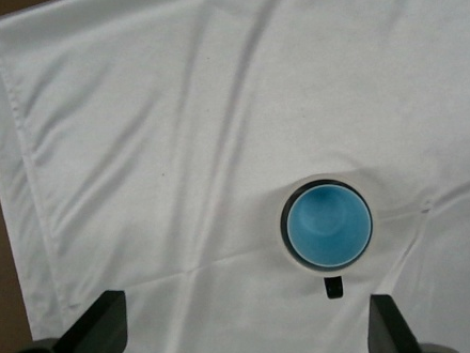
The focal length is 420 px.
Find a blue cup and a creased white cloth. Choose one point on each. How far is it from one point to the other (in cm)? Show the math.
Blue cup: at (327, 221), depth ≈ 39.3 cm
Creased white cloth: at (414, 49), depth ≈ 45.9 cm
Difference across the image ≈ 20.9 cm
Depth difference = 45.9 - 39.3 = 6.6 cm
Total distance = √(difference across the image² + depth difference²) = √(20.9² + 6.6²) = 21.9 cm
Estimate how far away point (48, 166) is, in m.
0.487
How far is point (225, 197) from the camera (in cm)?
47.4
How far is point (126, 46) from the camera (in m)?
0.479
